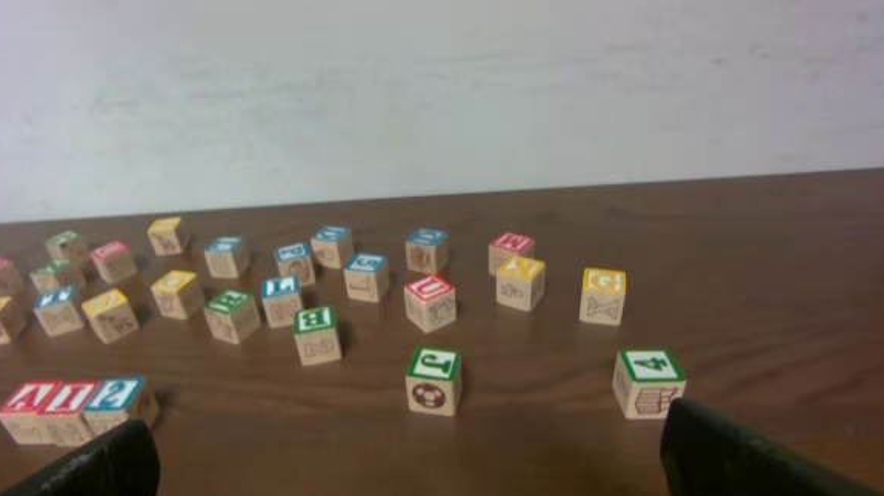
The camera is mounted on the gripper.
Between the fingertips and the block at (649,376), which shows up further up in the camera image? the block at (649,376)
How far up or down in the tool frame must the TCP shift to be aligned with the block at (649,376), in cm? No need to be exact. down: 10
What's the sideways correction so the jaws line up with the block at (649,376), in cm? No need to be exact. right: 15
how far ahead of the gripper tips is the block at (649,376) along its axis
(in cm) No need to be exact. 17
